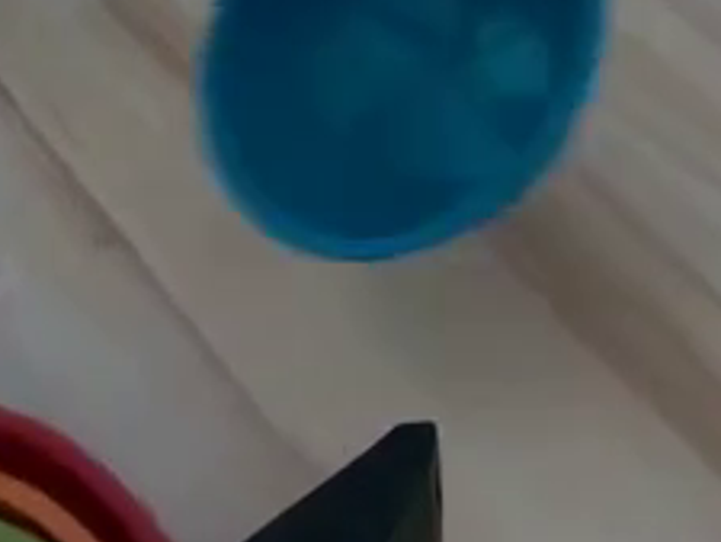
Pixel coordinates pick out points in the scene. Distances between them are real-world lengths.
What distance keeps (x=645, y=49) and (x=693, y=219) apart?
0.304 ft

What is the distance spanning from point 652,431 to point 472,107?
13.7 centimetres

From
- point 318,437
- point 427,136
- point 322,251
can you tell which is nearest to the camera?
point 322,251

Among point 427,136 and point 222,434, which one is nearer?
point 427,136

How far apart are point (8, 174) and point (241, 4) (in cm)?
19.9

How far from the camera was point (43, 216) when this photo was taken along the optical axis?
0.509m

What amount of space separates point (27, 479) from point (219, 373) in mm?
125

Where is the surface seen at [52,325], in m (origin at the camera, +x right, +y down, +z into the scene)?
(-0.131, 0.024, 0.478)

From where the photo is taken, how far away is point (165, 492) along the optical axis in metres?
0.424

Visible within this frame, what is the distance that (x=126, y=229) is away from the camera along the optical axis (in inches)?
19.38

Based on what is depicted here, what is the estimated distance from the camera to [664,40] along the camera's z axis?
46.2 cm

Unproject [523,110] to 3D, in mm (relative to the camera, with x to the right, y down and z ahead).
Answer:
(55, -53, 343)

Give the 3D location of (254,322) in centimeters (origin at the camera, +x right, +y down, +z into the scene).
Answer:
(-4.2, 2.2, 45.0)

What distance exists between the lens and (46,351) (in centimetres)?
47.2

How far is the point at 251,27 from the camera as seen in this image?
1.246ft

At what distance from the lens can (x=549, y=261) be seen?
0.425m

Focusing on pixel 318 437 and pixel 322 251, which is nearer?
pixel 322 251

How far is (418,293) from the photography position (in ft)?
1.426

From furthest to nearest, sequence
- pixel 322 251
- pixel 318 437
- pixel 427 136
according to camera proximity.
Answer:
1. pixel 318 437
2. pixel 427 136
3. pixel 322 251

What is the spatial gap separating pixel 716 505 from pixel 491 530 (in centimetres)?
8.2

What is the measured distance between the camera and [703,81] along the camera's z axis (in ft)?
1.465

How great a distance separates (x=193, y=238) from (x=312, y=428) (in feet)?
0.364

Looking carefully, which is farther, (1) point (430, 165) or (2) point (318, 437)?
(2) point (318, 437)
